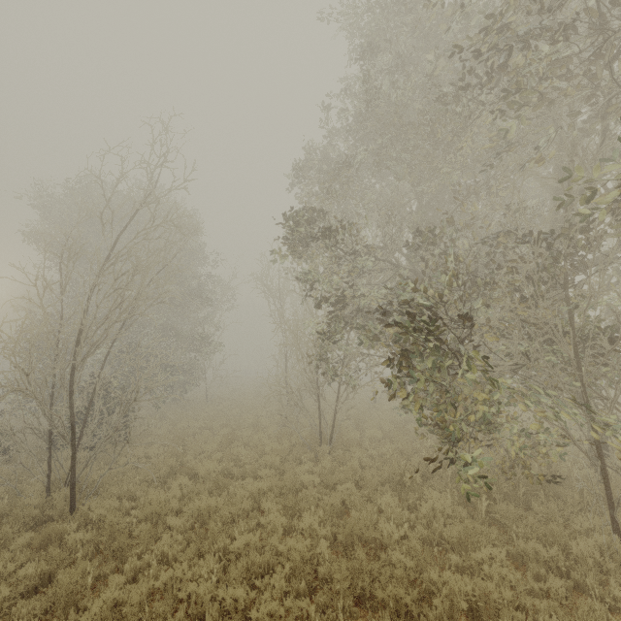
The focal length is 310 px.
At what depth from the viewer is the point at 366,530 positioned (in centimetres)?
588

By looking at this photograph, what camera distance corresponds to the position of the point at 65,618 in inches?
196

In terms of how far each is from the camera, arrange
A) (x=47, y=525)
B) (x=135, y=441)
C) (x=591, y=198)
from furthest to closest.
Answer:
1. (x=135, y=441)
2. (x=47, y=525)
3. (x=591, y=198)

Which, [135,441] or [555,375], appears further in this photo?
[135,441]

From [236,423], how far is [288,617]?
1201 centimetres

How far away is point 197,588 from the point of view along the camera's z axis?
15.7 ft

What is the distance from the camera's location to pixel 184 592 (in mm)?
5109

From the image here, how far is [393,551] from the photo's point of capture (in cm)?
549

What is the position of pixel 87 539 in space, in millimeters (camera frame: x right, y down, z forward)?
(-4617, 4738, 6438)

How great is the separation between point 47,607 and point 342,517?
18.0 ft

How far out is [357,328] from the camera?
7816mm

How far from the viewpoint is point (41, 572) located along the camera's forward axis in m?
5.67

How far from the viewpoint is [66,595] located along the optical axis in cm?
504

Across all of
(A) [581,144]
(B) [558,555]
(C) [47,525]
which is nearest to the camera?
(B) [558,555]

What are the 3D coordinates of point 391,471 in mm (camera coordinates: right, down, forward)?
(2216, 4392, 8492)

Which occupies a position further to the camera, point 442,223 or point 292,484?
point 292,484

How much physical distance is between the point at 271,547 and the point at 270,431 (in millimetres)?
7985

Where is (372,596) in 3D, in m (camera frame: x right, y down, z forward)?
(0.98, 4.52, 4.91)

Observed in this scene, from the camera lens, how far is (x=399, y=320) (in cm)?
636

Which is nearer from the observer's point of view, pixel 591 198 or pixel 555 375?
pixel 591 198

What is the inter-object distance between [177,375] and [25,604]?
16.4 metres

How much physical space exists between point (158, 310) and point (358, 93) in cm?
1550

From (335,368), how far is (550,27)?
31.1 ft
